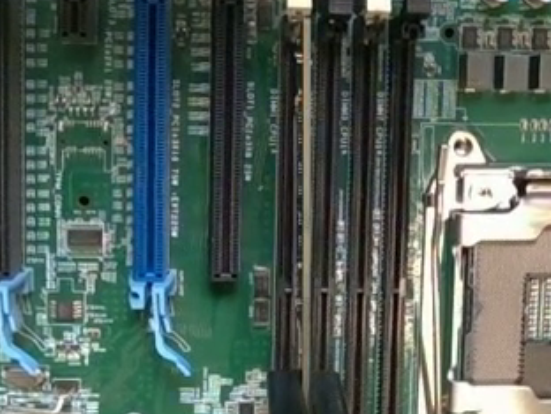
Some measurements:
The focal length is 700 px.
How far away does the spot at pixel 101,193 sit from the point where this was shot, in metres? 0.196 m
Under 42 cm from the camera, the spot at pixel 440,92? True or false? true
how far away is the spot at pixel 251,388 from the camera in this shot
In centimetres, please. 21.0 cm
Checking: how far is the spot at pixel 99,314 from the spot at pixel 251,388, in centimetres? 4.9 cm
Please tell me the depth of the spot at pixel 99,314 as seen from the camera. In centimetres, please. 20.2 cm
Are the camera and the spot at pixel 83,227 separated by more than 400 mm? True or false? false
